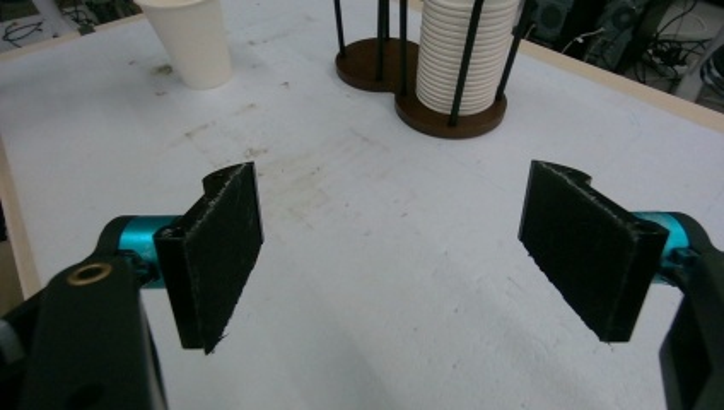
The holder at (453, 128) lies at a distance from the single cup at (188, 38) of about 269 mm.
From the viewpoint of this photo, pixel (255, 130) is 352 mm away.
Of the holder at (453, 128) and pixel (207, 53), the camera is farther from pixel (207, 53).
The single cup at (188, 38) sits 359 mm from the camera.
